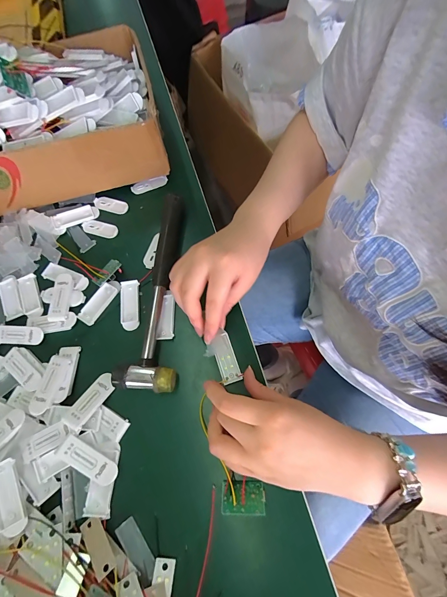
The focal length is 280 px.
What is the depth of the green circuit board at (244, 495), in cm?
24.0
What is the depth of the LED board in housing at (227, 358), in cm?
29.2
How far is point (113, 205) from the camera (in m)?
0.377
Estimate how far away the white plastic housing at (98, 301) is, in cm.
32.6
